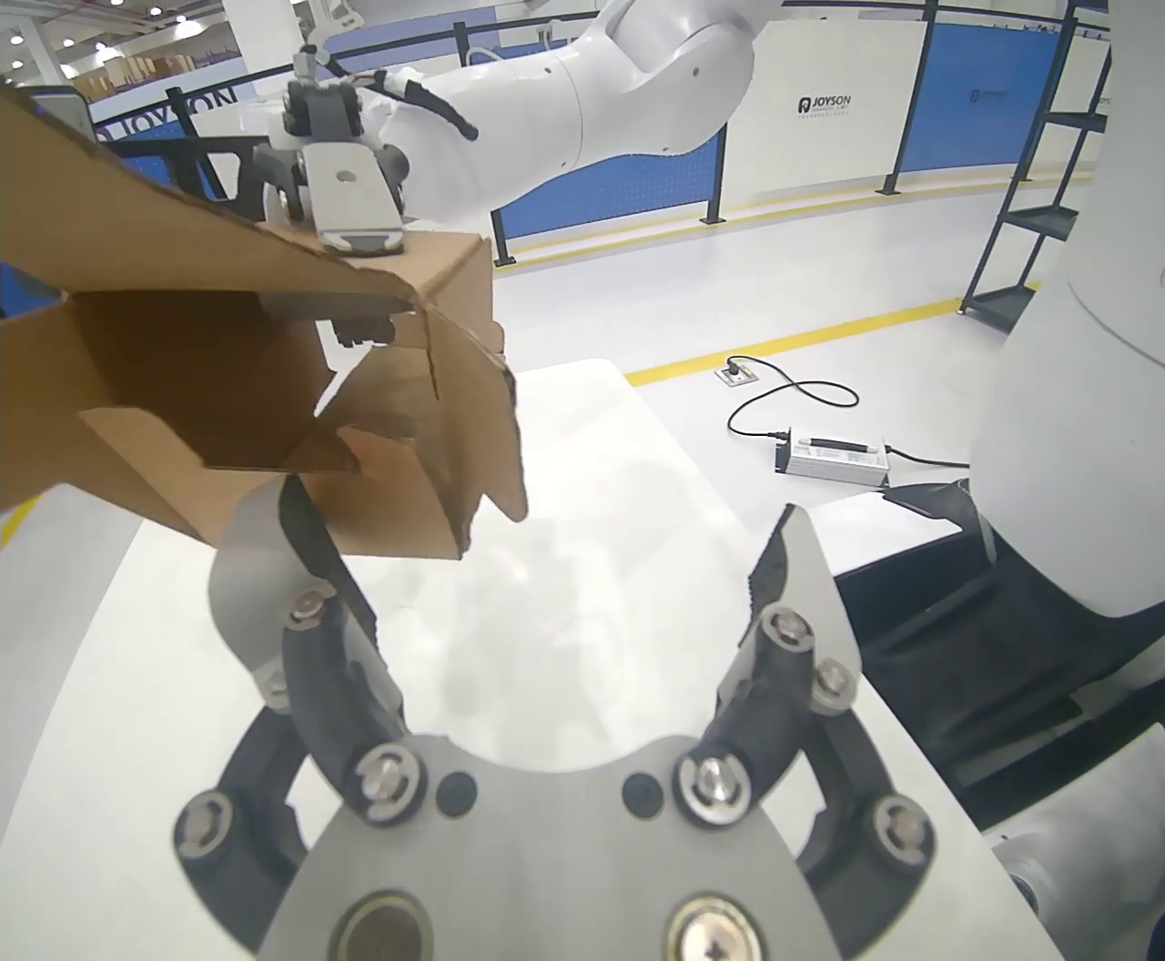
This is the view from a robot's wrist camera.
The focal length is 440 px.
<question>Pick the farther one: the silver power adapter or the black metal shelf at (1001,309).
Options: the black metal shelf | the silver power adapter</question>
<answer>the black metal shelf</answer>
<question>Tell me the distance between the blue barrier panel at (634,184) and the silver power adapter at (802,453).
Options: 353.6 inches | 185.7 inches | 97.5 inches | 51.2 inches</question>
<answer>97.5 inches</answer>
